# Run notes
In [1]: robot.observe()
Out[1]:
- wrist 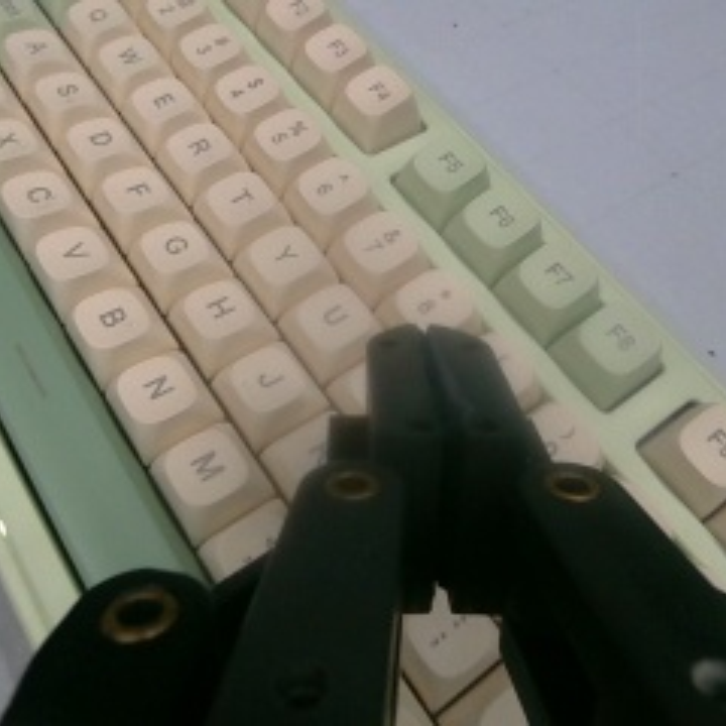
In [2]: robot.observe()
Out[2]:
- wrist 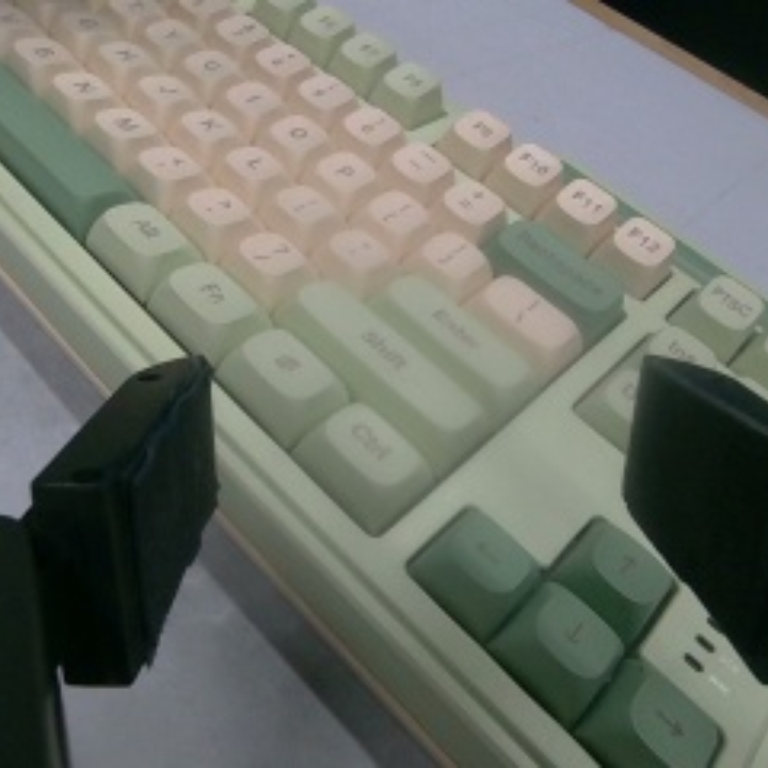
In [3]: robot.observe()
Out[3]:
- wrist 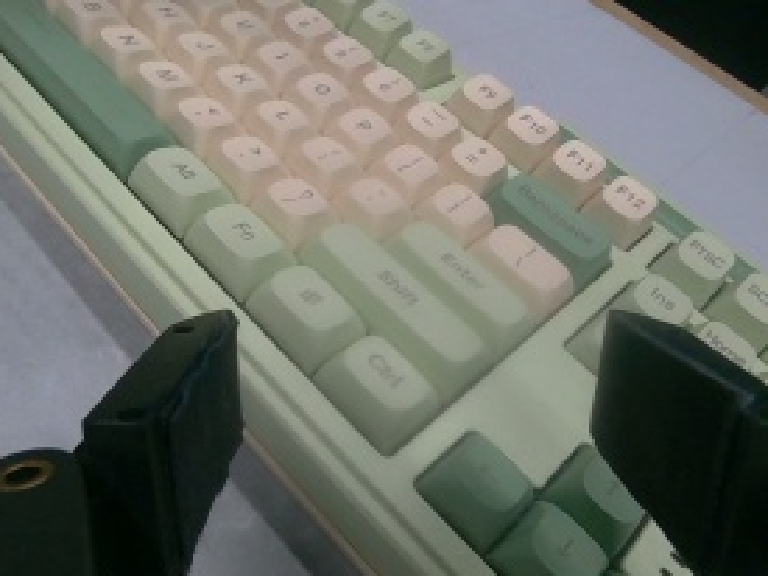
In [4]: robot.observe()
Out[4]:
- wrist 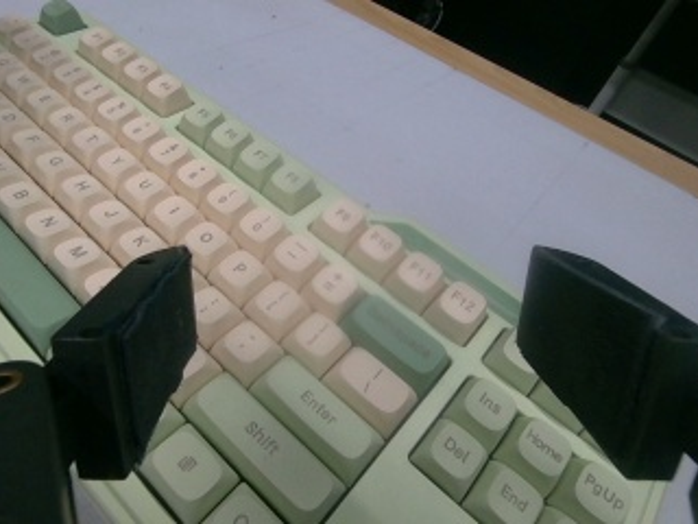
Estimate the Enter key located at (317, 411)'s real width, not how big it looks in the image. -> 0.016m
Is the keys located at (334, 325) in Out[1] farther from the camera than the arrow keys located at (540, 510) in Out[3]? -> Yes
